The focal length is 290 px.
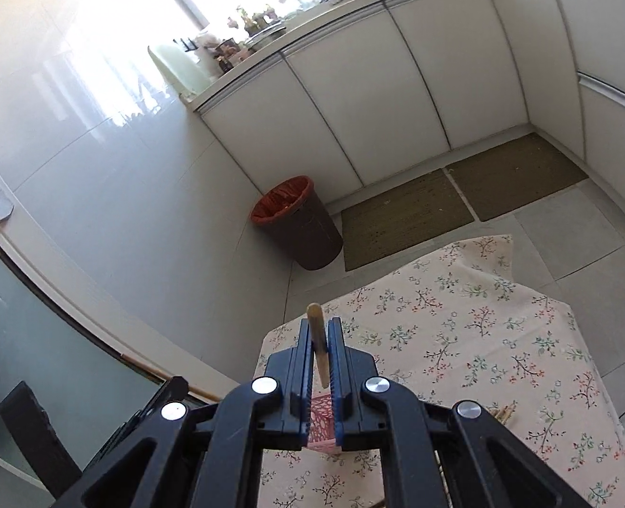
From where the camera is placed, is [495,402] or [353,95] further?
[353,95]

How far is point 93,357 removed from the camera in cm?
34.7

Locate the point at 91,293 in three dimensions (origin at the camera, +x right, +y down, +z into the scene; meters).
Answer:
(-0.357, 0.062, 0.369)

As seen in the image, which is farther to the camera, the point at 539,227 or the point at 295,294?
the point at 295,294

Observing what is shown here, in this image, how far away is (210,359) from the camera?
2.286ft

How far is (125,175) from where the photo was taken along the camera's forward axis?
2.078 ft

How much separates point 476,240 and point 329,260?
0.670 m

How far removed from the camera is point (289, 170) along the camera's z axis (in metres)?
1.174

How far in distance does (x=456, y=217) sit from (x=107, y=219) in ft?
3.428

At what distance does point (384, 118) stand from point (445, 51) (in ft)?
1.182

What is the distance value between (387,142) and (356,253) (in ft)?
1.480

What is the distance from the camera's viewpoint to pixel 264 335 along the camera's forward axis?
935 millimetres

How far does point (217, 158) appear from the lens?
3.424ft

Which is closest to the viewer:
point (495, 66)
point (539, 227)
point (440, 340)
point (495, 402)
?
point (495, 402)

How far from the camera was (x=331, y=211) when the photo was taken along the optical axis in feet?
4.329

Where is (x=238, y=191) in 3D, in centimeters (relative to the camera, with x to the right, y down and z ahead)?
(-28.9, -24.2, 110.1)

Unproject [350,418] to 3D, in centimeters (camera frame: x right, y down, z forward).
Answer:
(1.0, 4.4, 6.9)

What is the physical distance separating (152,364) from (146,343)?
3.8 cm

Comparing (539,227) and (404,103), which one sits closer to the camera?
(539,227)

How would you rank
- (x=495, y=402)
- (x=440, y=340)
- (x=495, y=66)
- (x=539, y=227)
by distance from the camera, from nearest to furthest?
(x=495, y=402) → (x=440, y=340) → (x=539, y=227) → (x=495, y=66)

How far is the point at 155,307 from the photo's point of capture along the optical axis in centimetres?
60.8

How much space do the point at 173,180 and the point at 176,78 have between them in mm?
481

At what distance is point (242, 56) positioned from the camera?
4.029ft
